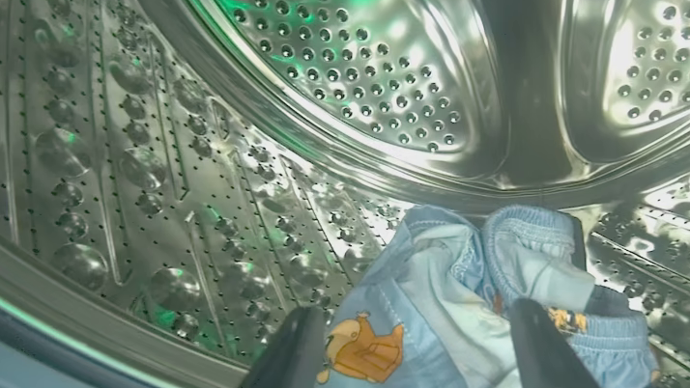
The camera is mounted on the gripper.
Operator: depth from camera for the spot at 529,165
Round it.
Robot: 0.39 m
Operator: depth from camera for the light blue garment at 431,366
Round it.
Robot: 0.18 m
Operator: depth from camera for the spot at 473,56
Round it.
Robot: 0.35 m
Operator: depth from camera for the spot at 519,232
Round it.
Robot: 0.23 m
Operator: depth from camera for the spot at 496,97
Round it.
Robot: 0.37 m
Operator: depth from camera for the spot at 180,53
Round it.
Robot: 0.34 m
